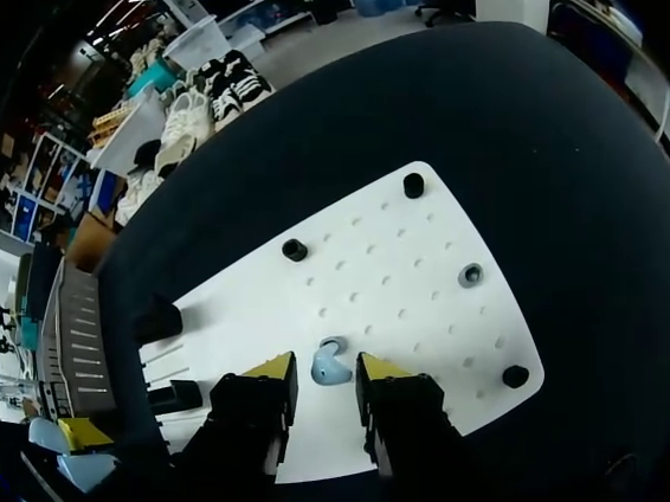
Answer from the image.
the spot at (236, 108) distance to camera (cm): 60.1
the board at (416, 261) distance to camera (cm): 13.0
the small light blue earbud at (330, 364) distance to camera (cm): 9.7
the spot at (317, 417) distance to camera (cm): 11.9
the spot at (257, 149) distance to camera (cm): 21.0
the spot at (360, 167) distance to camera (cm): 16.9
